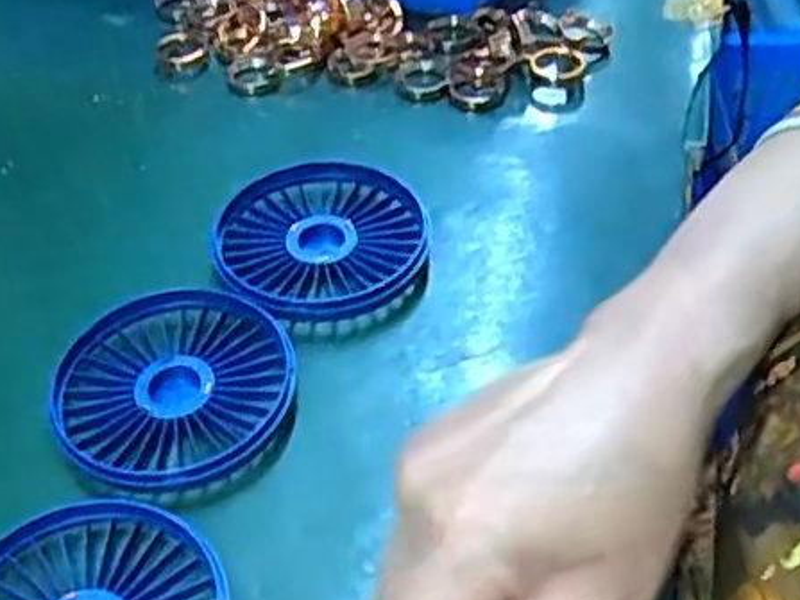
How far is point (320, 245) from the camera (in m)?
0.413
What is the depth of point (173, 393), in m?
0.362
